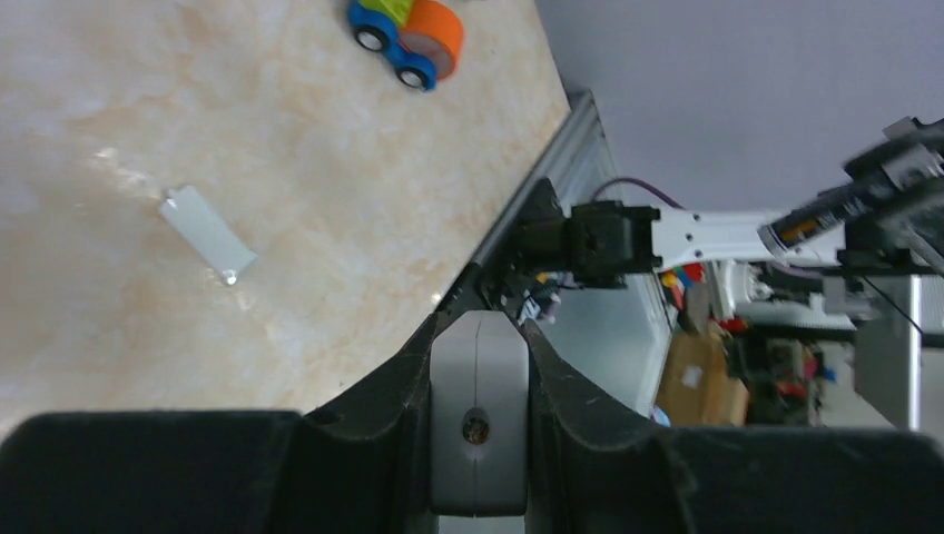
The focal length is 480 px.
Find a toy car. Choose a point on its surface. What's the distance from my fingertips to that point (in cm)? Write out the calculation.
Where the fingertips would meet: pixel (479, 329), depth ≈ 14.9 cm
Toy car: pixel (407, 30), depth ≈ 37.3 cm
Ahead = object depth - fingertip depth = 37.3 - 14.9 = 22.4 cm
Right of the fingertips ≈ -5.6 cm
Down from the fingertips ≈ -20.4 cm
Distance = sqrt(ahead^2 + right^2 + down^2) = sqrt(22.4^2 + (-5.6)^2 + (-20.4)^2) = 30.8 cm
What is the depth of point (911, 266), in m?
0.46
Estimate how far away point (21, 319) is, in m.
0.22
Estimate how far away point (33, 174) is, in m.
0.22
